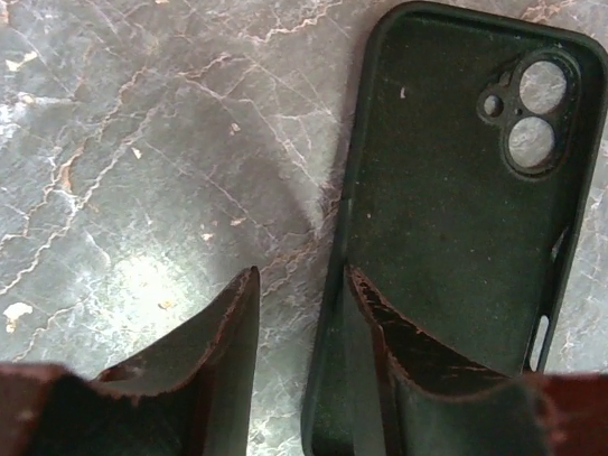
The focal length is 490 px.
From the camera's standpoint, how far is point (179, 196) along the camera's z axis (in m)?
0.15

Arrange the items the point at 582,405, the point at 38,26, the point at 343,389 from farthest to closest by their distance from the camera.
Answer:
1. the point at 343,389
2. the point at 38,26
3. the point at 582,405

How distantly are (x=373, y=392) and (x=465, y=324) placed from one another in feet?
0.33

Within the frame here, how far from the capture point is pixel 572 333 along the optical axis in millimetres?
169

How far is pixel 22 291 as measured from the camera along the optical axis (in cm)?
15.1

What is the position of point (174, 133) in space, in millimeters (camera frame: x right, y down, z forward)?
(-39, -29, 147)

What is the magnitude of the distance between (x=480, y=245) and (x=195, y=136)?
0.322ft

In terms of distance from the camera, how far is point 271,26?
0.14 metres

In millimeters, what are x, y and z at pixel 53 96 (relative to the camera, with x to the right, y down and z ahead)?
(-74, -39, 142)

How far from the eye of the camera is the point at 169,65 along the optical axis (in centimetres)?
14.3

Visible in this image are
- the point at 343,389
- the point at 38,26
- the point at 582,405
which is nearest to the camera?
the point at 582,405

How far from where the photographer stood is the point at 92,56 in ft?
0.46

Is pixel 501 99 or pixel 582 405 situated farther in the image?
pixel 501 99

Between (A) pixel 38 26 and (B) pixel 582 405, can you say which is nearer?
(B) pixel 582 405

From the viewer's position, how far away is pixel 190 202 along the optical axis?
15.1 centimetres

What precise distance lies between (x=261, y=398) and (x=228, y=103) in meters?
0.10

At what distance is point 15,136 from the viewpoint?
143 millimetres

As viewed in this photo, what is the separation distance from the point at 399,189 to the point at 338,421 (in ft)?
0.27

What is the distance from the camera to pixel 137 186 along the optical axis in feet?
0.49

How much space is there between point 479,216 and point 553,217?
0.03 m

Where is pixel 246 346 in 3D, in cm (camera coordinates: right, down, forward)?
(-1.2, 2.5, 10.1)

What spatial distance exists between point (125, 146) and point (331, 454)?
0.12 meters

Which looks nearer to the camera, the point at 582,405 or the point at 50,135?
the point at 582,405
